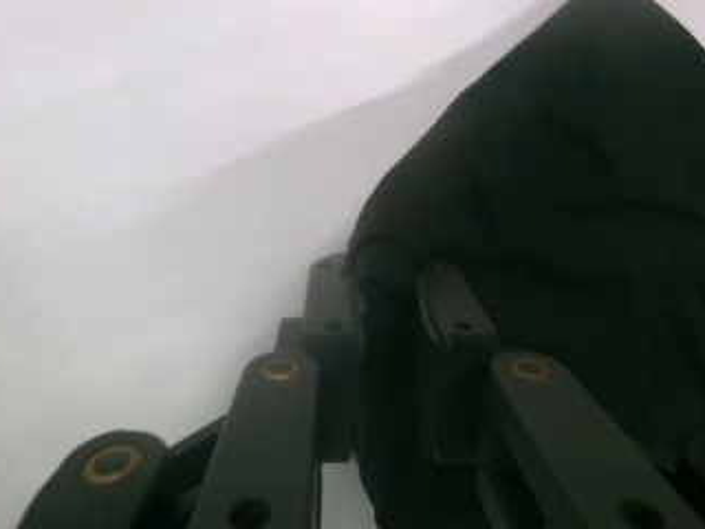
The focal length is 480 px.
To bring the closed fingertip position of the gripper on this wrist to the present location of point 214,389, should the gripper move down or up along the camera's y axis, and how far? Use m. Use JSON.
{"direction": "down", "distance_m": 0.027}

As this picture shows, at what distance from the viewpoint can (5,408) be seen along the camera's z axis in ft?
0.362

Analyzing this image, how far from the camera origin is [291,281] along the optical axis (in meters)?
0.138

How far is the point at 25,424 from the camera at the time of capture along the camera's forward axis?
0.364ft

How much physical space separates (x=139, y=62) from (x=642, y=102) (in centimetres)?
18.0

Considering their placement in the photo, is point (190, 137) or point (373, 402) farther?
point (190, 137)

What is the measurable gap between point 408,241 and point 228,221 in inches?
2.04

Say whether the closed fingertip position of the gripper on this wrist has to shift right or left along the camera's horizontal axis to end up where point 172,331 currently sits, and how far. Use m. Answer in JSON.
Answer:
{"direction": "left", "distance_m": 0.054}

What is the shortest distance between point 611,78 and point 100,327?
19.6cm

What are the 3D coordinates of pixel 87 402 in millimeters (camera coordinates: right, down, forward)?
(-67, 35, 116)

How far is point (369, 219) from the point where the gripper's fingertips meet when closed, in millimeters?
26

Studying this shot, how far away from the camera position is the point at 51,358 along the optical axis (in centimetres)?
11.5

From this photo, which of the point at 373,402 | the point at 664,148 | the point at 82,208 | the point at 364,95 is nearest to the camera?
the point at 373,402

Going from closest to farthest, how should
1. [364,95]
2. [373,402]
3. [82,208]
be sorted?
[373,402] < [82,208] < [364,95]

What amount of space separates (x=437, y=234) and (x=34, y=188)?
111 millimetres

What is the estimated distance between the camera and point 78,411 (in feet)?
0.377

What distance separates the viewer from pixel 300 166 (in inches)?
5.76

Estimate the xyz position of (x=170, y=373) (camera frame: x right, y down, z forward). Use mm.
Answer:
(-48, 29, 123)

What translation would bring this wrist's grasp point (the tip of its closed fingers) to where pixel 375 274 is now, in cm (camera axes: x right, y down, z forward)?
(0.0, -0.4, -0.8)

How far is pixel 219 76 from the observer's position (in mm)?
144

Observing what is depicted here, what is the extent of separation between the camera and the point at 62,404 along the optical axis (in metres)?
0.114

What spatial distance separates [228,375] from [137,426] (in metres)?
0.025

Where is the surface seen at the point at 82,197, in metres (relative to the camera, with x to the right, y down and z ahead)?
(-0.073, -0.018, 0.125)

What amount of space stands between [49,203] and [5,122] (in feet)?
0.083

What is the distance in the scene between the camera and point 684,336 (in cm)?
17.6

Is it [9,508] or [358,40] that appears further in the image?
[358,40]

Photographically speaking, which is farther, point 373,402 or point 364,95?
point 364,95
